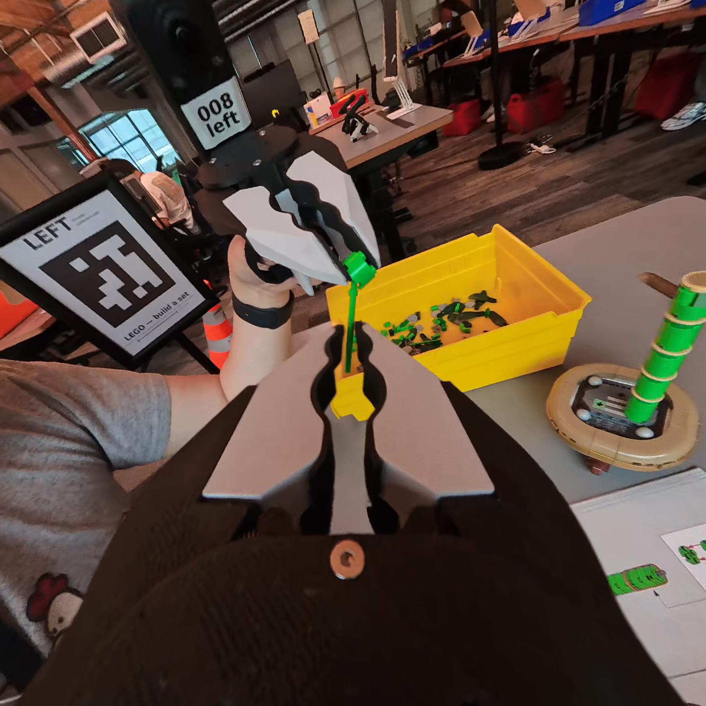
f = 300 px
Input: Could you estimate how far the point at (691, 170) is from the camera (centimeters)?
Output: Around 164.6 cm.
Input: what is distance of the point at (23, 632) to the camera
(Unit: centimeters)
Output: 22.8 cm, roughly.
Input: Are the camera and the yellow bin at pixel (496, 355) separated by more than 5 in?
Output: yes
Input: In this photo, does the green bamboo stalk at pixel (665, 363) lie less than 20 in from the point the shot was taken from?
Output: yes
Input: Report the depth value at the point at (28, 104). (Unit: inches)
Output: Its depth is about 184.4 in.
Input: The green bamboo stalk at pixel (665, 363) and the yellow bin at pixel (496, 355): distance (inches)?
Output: Looks like 5.6 in.
